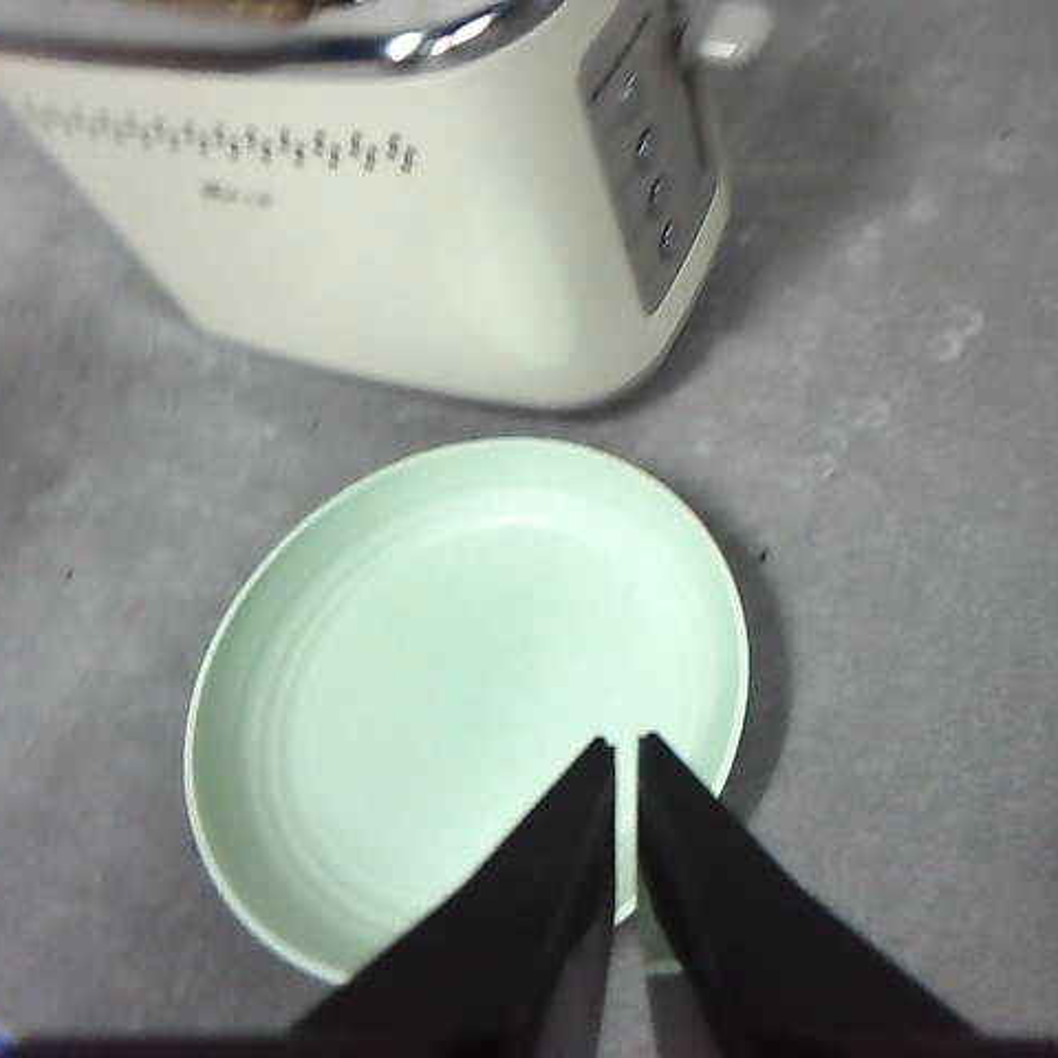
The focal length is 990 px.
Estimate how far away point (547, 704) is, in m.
0.35
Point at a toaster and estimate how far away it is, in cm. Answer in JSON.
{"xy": [455, 197], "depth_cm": 31.2}
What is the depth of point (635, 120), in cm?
33.0
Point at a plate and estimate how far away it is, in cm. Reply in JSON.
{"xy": [508, 600], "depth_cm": 37.9}
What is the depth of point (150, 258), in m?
0.43
